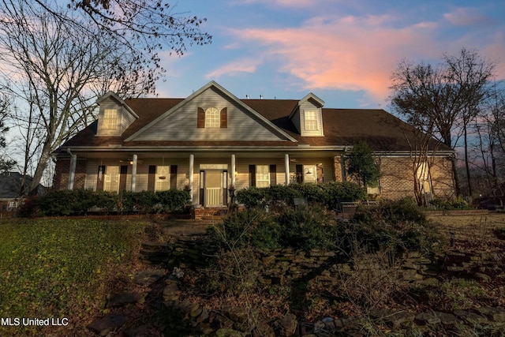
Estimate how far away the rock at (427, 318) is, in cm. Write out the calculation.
Edges: (414, 319), (440, 319)
True size ≈ 35.7 cm
Size in the image = 440 - 414 = 26 px
Focal length ≈ 270 px
Distance from the camera = focal length · true size / size in the image = 270 · 35.7 / 26 = 370.7 cm
